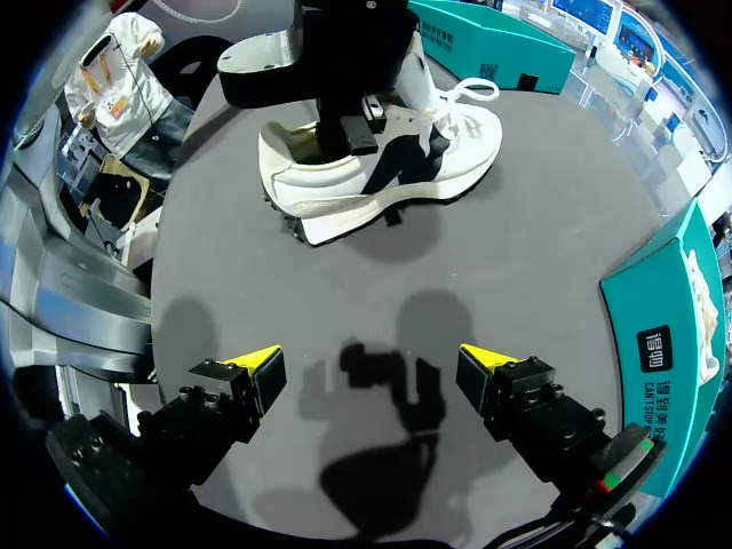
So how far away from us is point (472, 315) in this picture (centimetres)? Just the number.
21.8
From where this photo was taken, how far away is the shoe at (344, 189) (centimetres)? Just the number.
20.2
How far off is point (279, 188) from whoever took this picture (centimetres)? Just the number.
19.0
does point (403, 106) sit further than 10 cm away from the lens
yes
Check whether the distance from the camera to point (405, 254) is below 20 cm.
no
